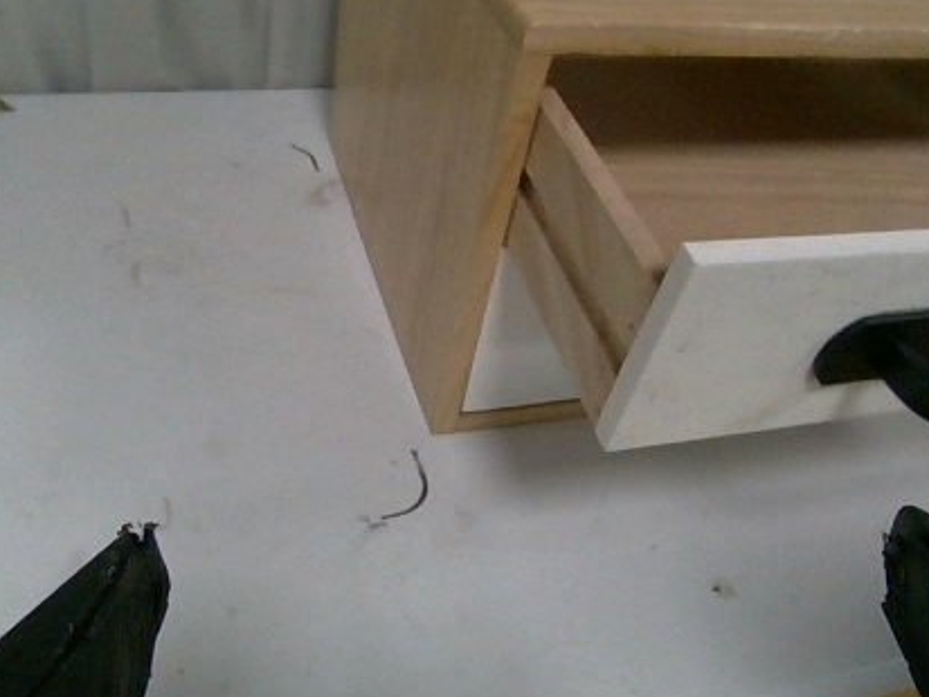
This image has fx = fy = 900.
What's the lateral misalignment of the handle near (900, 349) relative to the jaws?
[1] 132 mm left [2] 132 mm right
[2] 132 mm right
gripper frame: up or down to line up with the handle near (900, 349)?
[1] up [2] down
[2] down
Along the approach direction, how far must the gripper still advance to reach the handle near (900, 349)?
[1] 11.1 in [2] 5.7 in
[2] 5.7 in
